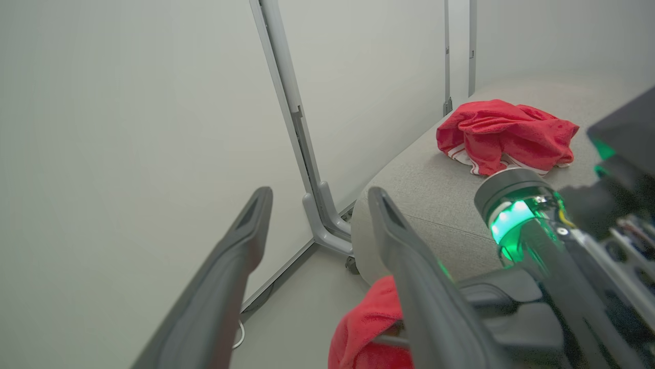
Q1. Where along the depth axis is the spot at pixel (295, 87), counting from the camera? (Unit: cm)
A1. 69.8

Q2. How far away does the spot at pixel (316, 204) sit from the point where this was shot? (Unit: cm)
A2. 84.3

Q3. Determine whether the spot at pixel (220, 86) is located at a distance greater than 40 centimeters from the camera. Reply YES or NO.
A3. YES.

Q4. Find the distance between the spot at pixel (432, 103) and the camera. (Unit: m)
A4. 1.402

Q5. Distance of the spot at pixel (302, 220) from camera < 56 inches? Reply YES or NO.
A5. YES.

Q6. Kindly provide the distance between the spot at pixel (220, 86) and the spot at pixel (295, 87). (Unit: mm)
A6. 214

